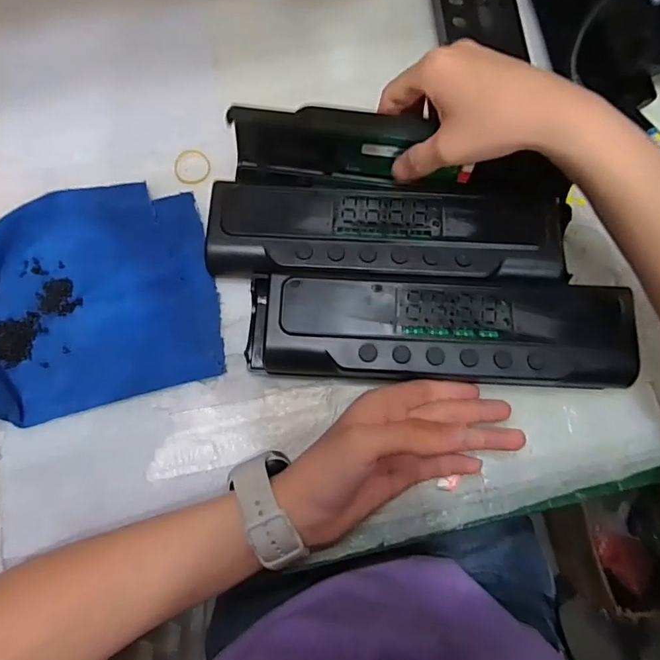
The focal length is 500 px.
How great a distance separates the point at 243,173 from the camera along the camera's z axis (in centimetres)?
37.6

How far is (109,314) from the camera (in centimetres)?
36.1

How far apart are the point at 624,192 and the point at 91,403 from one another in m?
0.35

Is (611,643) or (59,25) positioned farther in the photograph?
(611,643)

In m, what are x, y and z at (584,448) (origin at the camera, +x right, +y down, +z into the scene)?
(0.174, 0.081, 0.347)

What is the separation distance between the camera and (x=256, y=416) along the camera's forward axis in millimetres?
345

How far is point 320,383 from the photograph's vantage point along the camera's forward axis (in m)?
0.35

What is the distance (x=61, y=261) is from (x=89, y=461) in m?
0.14

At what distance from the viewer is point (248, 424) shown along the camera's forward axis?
34.3 cm

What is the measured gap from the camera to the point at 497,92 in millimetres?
281

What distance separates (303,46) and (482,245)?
244mm

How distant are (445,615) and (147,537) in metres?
0.25

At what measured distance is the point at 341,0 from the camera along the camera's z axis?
0.45 metres

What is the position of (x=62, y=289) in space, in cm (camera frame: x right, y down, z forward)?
(-19.3, -2.9, 36.1)

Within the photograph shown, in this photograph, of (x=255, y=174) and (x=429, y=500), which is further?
(x=255, y=174)

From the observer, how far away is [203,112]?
15.88 inches

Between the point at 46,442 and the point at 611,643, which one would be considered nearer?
the point at 46,442

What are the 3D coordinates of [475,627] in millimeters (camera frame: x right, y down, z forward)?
(112, 228, 392)

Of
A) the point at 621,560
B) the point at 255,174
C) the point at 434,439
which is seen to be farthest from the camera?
the point at 621,560

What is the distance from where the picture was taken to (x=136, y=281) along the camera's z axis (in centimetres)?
36.7

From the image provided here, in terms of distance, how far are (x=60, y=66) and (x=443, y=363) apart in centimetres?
38.5

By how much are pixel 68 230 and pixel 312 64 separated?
24.4 centimetres

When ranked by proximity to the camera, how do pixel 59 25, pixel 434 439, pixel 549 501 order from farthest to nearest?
1. pixel 59 25
2. pixel 549 501
3. pixel 434 439
